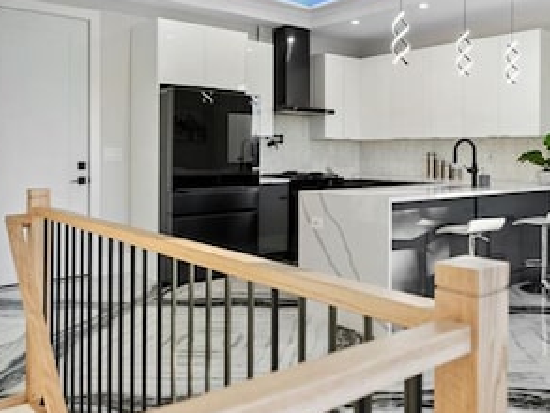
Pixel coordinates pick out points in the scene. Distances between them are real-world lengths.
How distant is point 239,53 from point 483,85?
241cm

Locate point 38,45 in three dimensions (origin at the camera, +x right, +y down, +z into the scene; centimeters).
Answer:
(-195, -136, 529)

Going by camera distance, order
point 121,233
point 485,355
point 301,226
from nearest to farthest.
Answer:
point 485,355 → point 121,233 → point 301,226

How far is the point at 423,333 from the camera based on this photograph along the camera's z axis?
0.80m

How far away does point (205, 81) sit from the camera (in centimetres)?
562

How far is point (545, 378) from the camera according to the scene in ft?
9.78

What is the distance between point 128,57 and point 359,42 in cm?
291

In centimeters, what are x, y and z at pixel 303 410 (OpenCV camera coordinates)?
(4, 23, 68)

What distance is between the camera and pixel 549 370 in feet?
10.1

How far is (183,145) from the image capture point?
534 cm

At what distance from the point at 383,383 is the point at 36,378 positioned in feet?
8.17

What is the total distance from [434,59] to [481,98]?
73 cm

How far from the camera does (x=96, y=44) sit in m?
5.51

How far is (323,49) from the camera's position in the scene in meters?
7.03

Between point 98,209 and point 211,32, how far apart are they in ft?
6.27

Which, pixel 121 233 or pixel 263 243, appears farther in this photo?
pixel 263 243

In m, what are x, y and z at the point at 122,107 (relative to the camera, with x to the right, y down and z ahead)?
(-1.36, -0.92, 5.68)

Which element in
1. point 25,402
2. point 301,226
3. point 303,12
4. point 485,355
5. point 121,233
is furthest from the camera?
point 303,12

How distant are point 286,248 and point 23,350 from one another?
9.51 ft

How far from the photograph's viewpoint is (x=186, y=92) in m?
5.34

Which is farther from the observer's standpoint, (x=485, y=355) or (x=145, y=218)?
(x=145, y=218)

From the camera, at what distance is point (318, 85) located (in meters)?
6.67

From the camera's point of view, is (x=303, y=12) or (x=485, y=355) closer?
(x=485, y=355)
